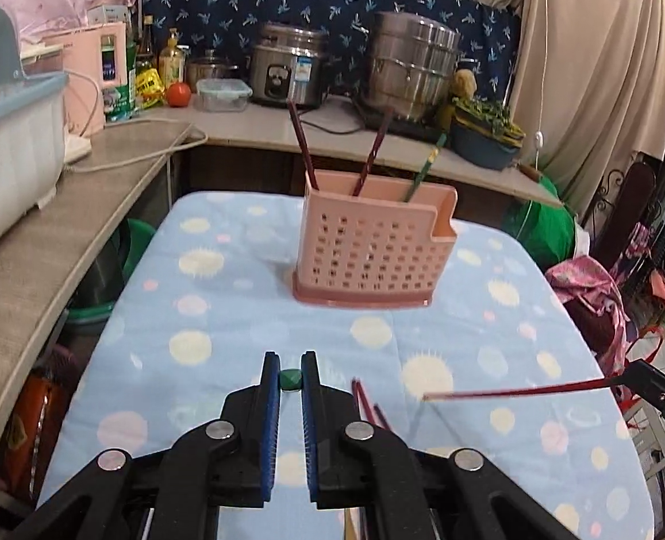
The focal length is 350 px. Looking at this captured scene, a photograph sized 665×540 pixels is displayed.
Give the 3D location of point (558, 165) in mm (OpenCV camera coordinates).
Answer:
(1028, -458, 1297)

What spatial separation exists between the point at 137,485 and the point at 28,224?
0.454 meters

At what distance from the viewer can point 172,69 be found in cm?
91.0

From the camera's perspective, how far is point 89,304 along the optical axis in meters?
0.545

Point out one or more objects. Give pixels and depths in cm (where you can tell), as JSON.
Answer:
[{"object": "wooden counter", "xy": [2, 334], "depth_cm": 21.0}, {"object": "rice cooker", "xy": [285, 65], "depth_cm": 88.2}, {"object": "pink perforated utensil holder", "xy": [369, 258], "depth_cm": 39.5}, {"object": "green chopstick", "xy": [290, 380]}, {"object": "blue dotted tablecloth", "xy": [231, 299], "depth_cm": 40.2}]

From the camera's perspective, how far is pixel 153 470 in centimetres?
6.2

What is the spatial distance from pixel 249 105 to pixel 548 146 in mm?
1218

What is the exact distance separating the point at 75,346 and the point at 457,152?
1.074 m

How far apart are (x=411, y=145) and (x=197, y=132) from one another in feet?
1.876

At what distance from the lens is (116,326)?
331mm

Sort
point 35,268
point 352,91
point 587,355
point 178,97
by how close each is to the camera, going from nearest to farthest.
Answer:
point 35,268 → point 587,355 → point 178,97 → point 352,91

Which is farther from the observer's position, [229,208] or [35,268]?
[229,208]

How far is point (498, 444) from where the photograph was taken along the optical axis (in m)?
0.309

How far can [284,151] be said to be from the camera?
2.871ft

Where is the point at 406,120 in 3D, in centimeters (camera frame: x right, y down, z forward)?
(22.6, -43.3, 95.8)

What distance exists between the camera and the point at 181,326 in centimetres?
35.5

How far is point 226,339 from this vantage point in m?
0.356

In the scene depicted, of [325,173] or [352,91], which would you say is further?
[352,91]
